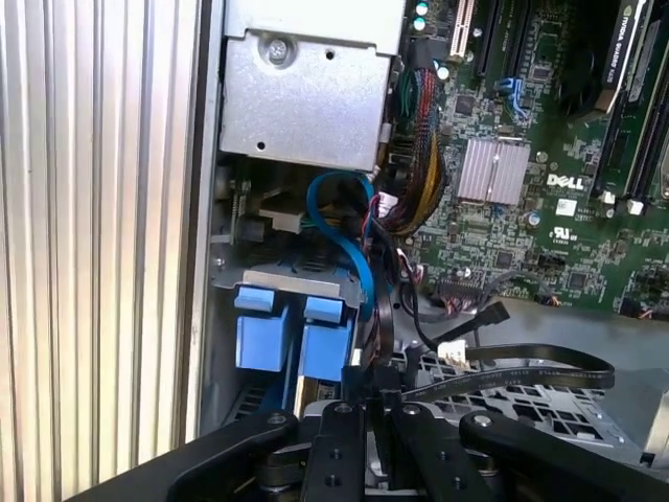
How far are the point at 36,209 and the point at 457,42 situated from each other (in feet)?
1.186

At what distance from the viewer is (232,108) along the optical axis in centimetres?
16.1

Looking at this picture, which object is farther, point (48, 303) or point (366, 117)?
point (48, 303)

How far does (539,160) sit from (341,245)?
166 mm

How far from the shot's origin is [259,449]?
0.328 feet

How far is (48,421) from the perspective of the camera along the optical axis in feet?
1.298

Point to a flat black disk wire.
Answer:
(523, 372)

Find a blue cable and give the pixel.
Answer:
(362, 269)

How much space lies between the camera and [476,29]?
26.7cm

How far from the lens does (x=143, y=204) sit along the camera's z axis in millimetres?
344

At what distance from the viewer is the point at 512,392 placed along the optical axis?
0.986 feet

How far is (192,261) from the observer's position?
0.569 feet

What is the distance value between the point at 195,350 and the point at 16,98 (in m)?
0.300

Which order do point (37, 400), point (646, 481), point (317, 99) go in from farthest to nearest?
point (37, 400) > point (317, 99) > point (646, 481)

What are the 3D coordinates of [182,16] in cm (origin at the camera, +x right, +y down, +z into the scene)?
(-11.6, -18.2, 31.1)

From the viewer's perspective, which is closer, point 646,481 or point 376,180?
point 646,481

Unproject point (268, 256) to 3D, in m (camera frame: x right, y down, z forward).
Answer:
(-0.035, 0.001, 0.215)

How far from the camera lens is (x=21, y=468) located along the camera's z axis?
16.32 inches

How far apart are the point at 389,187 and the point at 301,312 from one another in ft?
0.385
